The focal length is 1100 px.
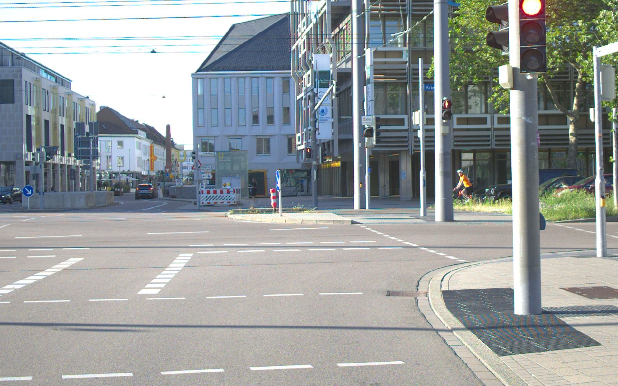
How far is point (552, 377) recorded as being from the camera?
809 cm

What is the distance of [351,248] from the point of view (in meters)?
21.3

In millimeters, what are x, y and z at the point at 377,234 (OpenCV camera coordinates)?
(1613, 1027, 25106)

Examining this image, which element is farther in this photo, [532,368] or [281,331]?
[281,331]

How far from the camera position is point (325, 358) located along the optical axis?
9.02 meters

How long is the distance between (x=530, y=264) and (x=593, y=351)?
8.76 meters

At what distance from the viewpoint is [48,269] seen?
57.5ft

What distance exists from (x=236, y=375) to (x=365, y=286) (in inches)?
250

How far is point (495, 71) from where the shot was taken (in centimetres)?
5887

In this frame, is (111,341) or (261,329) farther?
(261,329)

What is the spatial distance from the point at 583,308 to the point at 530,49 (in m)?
51.1

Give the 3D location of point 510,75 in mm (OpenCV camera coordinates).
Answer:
(12246, -6797, 66249)

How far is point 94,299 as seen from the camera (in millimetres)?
13065

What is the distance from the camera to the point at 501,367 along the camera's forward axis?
8.67 meters

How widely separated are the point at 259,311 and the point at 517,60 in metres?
52.4

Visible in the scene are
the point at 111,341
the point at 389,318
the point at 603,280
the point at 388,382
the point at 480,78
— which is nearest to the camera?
the point at 388,382

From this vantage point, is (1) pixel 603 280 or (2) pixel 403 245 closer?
(1) pixel 603 280

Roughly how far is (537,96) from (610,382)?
6142cm

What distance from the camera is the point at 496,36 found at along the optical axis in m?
57.2

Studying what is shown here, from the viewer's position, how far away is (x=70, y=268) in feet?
57.4

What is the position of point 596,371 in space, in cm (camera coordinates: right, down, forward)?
(218, 137, 830)

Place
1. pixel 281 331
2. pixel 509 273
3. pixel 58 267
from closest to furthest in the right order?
pixel 281 331
pixel 509 273
pixel 58 267

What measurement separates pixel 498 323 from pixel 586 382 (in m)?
3.12
